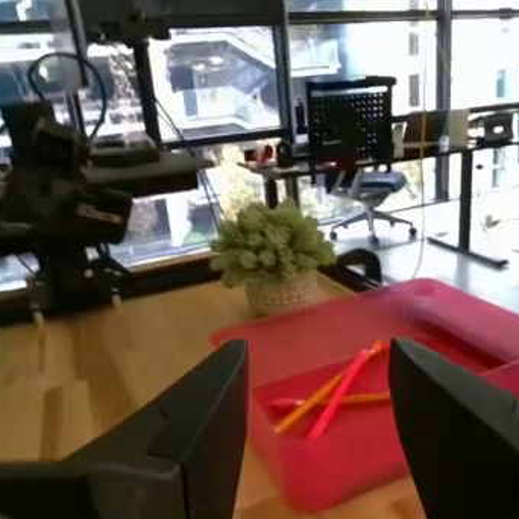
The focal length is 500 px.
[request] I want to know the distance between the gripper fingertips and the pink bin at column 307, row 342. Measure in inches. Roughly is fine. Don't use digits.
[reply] fifteen inches
